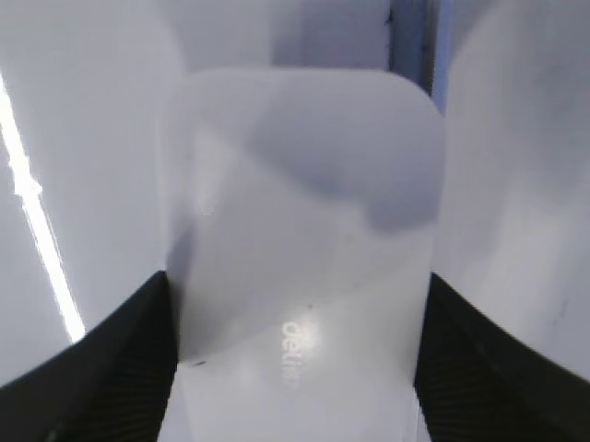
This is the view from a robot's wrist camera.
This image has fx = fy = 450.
- How much distance separates the camera from the point at (41, 50), in millimetres? No need to be exact.
- 146 millimetres
- Which lies at the greater depth: the point at (99, 232) or the point at (277, 14)?
- the point at (99, 232)
- When you look at this photo, can you tell me which of the two, the point at (173, 75) or the point at (205, 309), is positioned farther away from the camera that took it?
- the point at (173, 75)
- What depth does the camera see the point at (460, 273) at, in millimetres? No need to be exact.
- 184 millimetres
